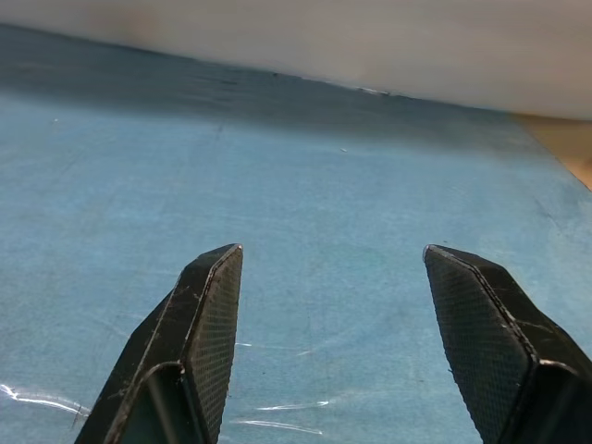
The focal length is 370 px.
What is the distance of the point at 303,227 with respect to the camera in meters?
0.237

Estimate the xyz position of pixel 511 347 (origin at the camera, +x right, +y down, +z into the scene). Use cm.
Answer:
(4.0, 2.2, 6.5)

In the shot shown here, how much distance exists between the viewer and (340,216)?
0.823 feet

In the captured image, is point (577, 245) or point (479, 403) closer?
point (479, 403)

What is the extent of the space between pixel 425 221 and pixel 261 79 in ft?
0.933

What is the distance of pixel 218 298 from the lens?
79 mm

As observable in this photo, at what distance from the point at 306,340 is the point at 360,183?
0.503 feet

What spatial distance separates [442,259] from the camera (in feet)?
0.311

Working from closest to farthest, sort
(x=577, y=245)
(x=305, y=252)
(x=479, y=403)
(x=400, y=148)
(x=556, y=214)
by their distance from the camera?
(x=479, y=403) < (x=305, y=252) < (x=577, y=245) < (x=556, y=214) < (x=400, y=148)

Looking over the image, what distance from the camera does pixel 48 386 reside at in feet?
0.454

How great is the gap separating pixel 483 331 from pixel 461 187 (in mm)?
261

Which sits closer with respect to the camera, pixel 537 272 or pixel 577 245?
pixel 537 272

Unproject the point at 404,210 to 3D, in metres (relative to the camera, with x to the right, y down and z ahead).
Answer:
(0.084, -0.009, 0.269)

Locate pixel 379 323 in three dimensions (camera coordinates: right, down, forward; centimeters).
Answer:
(4.5, 5.1, 18.5)

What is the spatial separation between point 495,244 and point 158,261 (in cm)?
22.0

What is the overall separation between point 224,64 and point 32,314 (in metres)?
0.385

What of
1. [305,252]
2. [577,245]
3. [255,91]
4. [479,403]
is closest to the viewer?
[479,403]

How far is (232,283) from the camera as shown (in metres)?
0.092

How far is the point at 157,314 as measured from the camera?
0.070m

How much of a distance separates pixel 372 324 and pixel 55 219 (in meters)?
0.186

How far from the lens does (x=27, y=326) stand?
0.156 metres

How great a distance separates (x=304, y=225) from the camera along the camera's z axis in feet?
0.780

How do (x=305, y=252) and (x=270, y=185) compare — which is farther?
(x=270, y=185)
